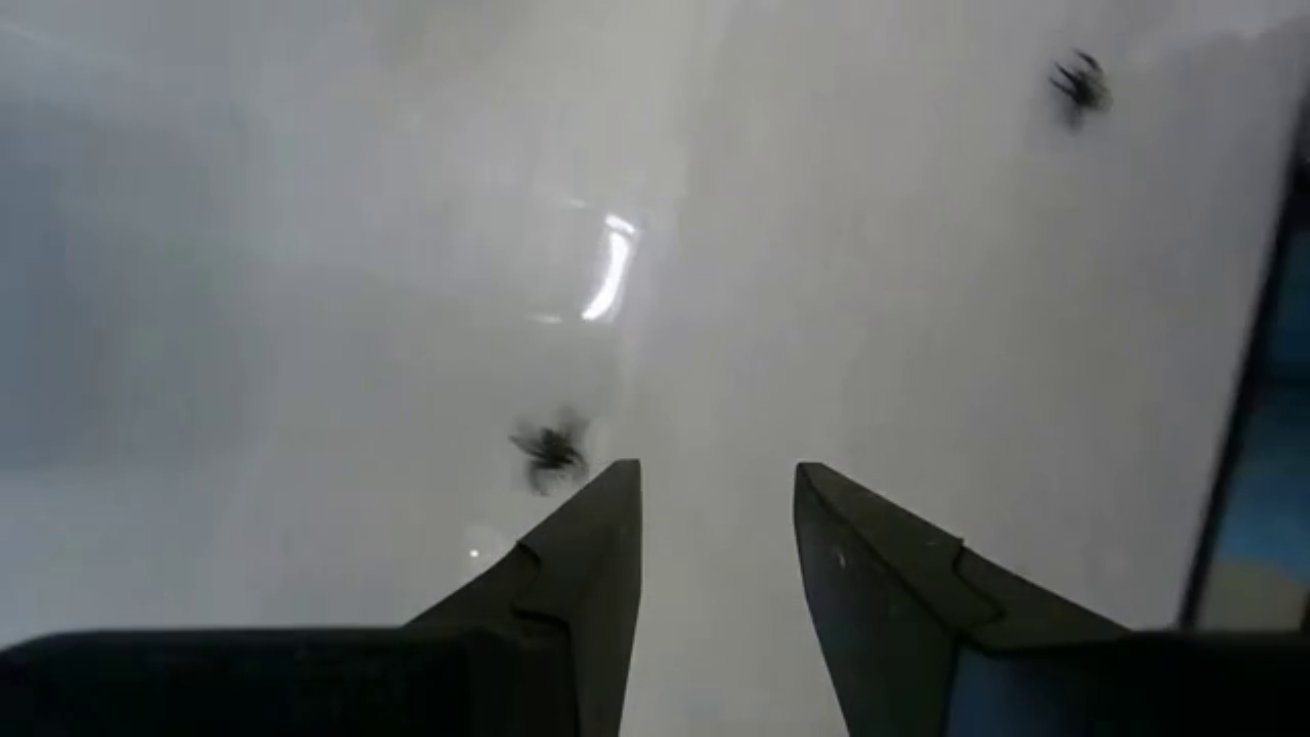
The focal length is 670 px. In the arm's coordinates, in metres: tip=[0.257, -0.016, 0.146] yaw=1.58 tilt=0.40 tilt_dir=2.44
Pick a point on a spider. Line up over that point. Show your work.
Spider: at (547, 443)
Going straight down, the gripper lands at: (584, 406)
Offset right in the image ≈ -0.014 m
Offset up in the image ≈ -0.014 m
Image right, in the arm's axes = (cos(yaw), sin(yaw)) = (cos(1.58), sin(1.58)) = (-0.009, 1.000)
Image up, in the arm's axes = (-sin(yaw), cos(yaw)) = (-1.000, -0.009)
Move = offset right · image right + offset up · image up = -0.014 · (-0.009, 1.000) + (-0.014) · (-1.000, -0.009) = (0.014, -0.014) m
Goal = tip + move = (0.257, -0.016) + (0.014, -0.014) = (0.271, -0.030) m
Distance to move = √(0.014² + (-0.014)²) = 0.01980 m
Lined up before moving (within 0.02 m)? 0.01980 < 0.02, so yes
